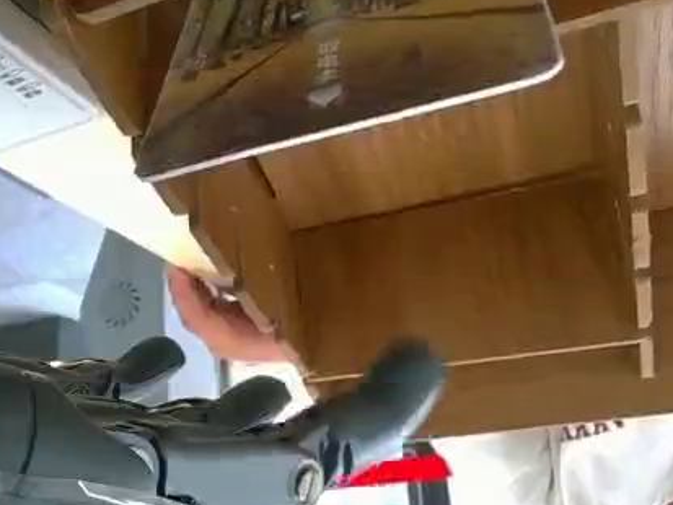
(1) The card at (352, 21) nearer to the lens than point (527, 463)?
Solution: yes
(2) Guess how far point (489, 274) is from the lens.
Solution: 22.0 centimetres
(3) What's the difference between how far point (561, 264) is and how far point (507, 74) is from the camera?
Solution: 13.4 centimetres
